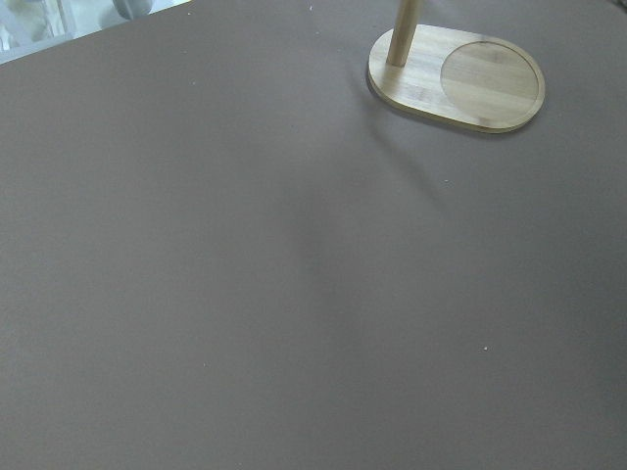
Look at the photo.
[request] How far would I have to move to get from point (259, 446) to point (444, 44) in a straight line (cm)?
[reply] The distance is about 51.1 cm.
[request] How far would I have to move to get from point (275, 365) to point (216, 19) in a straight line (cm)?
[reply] The distance is about 44.4 cm.
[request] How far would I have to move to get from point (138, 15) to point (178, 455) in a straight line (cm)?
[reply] The distance is about 64.3 cm.
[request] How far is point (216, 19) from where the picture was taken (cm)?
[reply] 59.2 cm, roughly.
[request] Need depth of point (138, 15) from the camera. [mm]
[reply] Somewhere near 714 mm.
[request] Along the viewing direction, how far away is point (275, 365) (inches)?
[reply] Close to 17.7 in.
